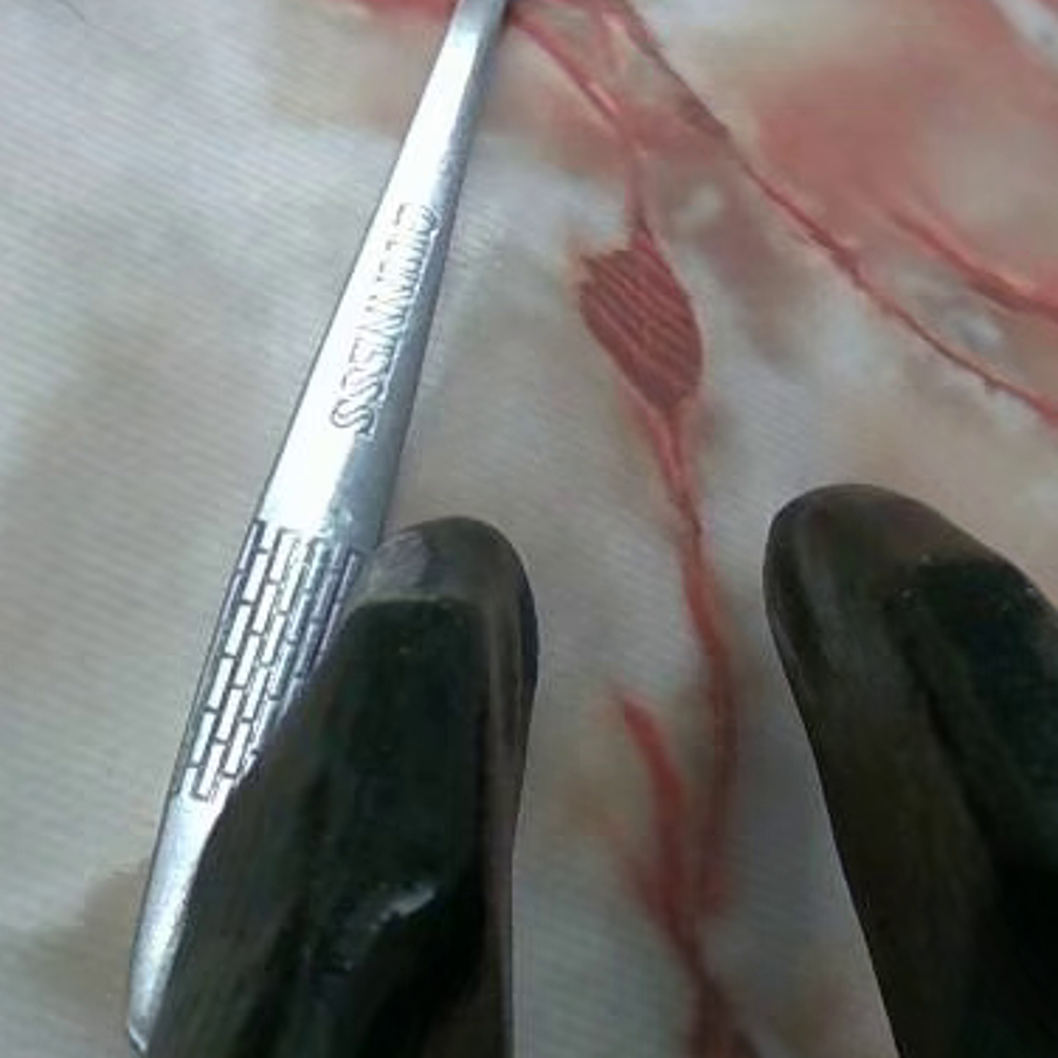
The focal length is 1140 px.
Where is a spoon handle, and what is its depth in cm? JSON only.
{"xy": [372, 358], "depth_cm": 11.6}
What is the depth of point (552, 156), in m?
0.13
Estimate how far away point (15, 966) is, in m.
0.09
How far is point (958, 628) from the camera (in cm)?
7.1
